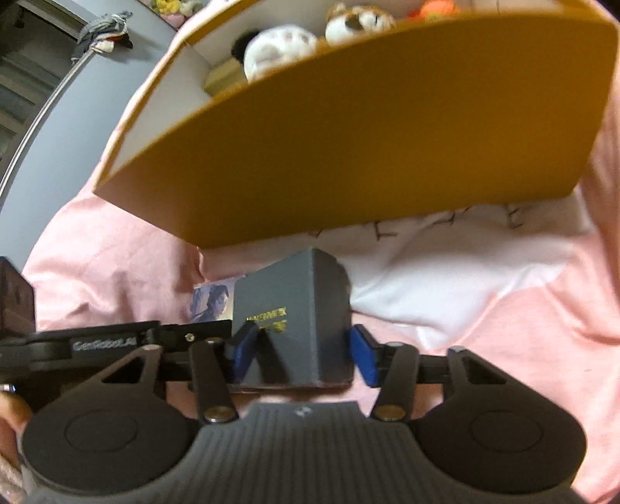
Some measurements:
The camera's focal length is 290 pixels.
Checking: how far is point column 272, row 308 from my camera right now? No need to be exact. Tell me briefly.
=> About 0.14 meters from the camera.
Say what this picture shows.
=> A black gripper is around a dark grey box on pink and white fabric, in front of an open tan box with soft toys inside.
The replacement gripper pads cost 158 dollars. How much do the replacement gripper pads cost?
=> They cost 158 dollars.
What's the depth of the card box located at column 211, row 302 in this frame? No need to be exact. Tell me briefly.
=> Maybe 0.21 meters.
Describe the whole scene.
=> A large open tan box holding plush-looking toys sits on pink and white fabric. In front of it, a gripper with blue pads has its fingers on either side of a dark box. A grey surface and some bundled cloth can be seen in the upper left.
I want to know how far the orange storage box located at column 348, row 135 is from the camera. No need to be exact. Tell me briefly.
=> I'd say 0.10 meters.
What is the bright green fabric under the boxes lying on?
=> The fabric is pink and white, not green.
